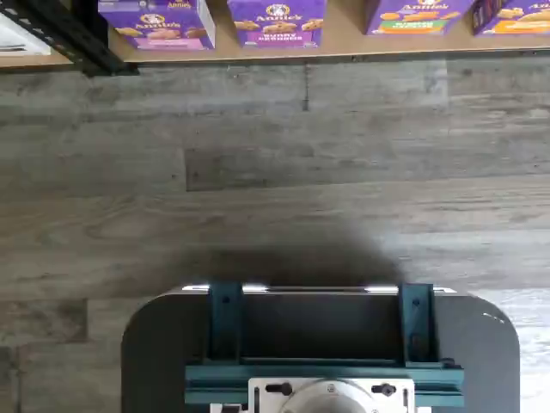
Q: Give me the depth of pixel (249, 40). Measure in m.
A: 0.877 metres
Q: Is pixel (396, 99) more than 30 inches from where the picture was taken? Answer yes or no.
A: yes
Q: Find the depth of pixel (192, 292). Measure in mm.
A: 668 millimetres
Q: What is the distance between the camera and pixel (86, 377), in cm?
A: 99.5 centimetres
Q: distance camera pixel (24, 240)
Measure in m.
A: 1.001 metres
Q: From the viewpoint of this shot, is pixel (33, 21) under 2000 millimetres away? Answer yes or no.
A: yes
